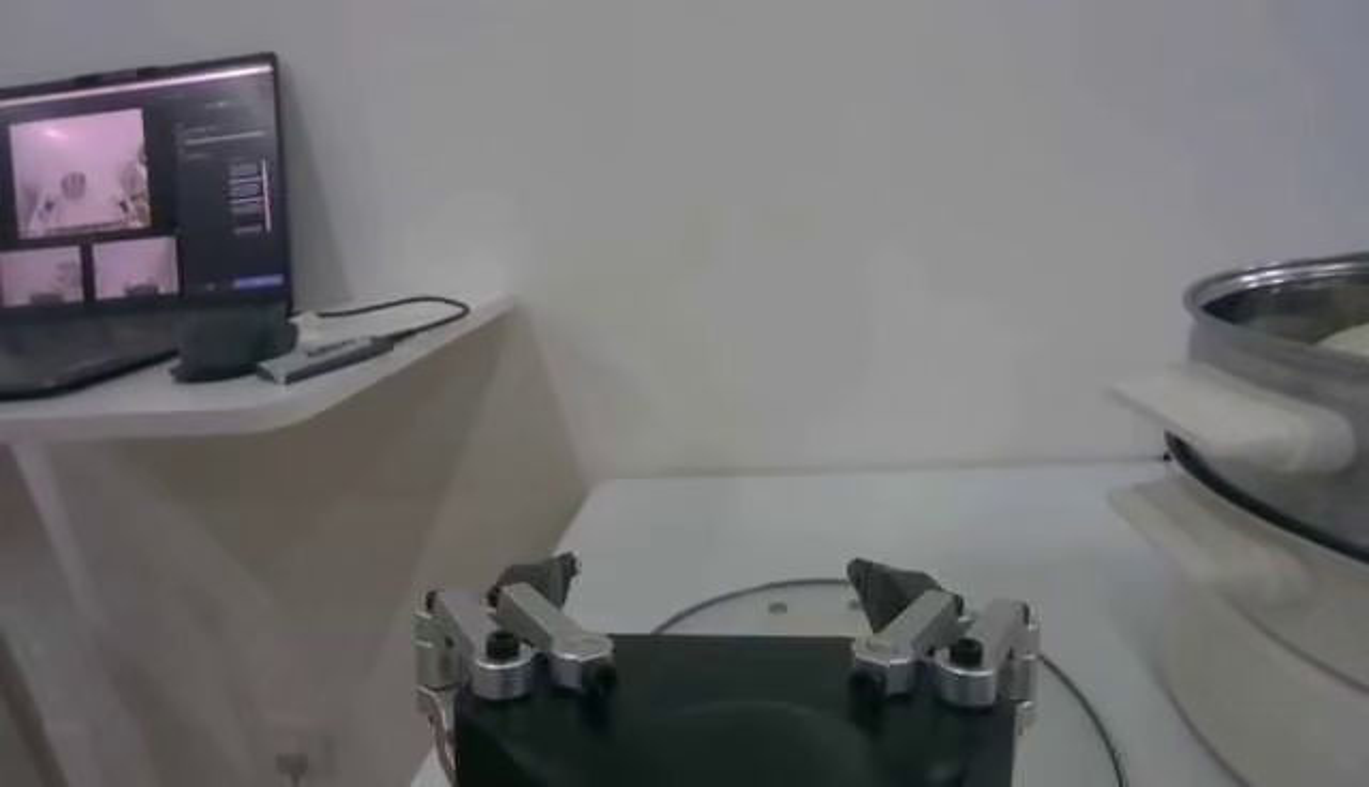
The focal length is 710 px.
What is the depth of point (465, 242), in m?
0.71
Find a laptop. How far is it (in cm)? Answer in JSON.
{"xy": [144, 234], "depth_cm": 70.8}
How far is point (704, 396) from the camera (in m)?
0.71
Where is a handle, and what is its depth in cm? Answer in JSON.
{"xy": [1248, 569], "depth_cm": 28.4}
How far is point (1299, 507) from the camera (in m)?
0.28
